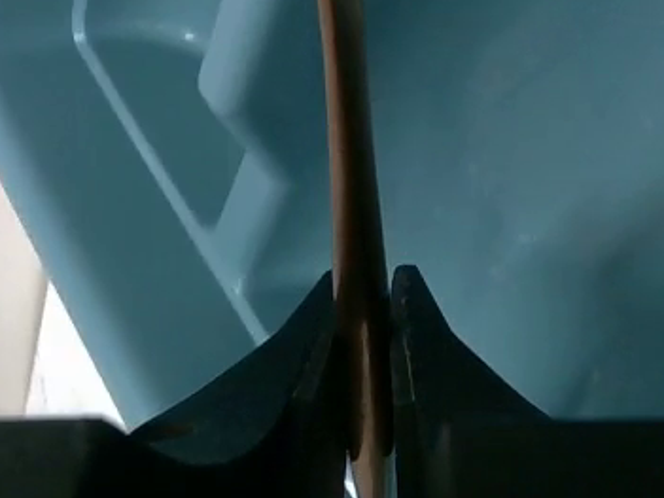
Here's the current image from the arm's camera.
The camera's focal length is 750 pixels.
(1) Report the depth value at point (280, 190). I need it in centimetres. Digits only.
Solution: 20.6
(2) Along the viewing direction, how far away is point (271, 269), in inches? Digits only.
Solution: 9.2
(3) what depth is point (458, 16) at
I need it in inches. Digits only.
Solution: 6.4
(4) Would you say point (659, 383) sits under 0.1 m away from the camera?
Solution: no
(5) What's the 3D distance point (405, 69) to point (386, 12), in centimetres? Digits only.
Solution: 1.8
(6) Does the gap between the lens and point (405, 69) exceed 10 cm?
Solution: yes
